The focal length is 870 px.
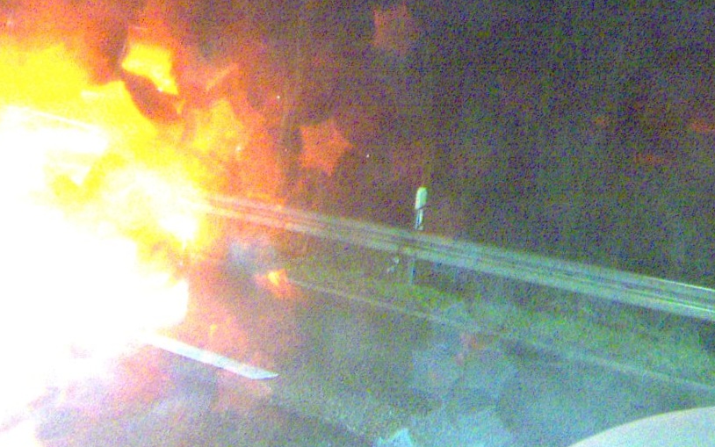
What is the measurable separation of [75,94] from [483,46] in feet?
36.4

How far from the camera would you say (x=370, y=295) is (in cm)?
988

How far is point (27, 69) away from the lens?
22881 millimetres

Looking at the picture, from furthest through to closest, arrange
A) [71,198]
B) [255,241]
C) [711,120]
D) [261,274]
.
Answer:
1. [711,120]
2. [255,241]
3. [261,274]
4. [71,198]

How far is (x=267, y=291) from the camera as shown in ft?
31.6

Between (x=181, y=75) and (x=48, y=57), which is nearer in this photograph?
(x=181, y=75)

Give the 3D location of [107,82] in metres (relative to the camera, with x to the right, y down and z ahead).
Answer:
(-5.53, -3.05, 20.01)

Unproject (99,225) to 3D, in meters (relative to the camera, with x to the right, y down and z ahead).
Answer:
(-1.39, 0.00, 4.94)

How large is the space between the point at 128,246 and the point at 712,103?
1106cm

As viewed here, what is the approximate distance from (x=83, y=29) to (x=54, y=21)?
7.81 feet

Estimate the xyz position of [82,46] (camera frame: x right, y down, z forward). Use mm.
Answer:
(-6978, -4373, 22970)

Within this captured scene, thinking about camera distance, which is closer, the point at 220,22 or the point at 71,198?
the point at 71,198

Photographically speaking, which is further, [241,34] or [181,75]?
[181,75]

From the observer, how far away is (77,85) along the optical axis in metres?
22.4

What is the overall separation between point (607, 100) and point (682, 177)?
3.18 meters

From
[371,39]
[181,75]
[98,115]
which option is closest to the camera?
[371,39]

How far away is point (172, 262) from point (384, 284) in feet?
16.3

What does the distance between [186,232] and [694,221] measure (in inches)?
325

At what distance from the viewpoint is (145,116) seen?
18667mm

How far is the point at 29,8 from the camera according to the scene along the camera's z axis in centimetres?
2348

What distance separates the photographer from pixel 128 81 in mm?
22862

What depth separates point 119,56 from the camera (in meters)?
23.8

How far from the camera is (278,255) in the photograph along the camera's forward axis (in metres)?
11.8
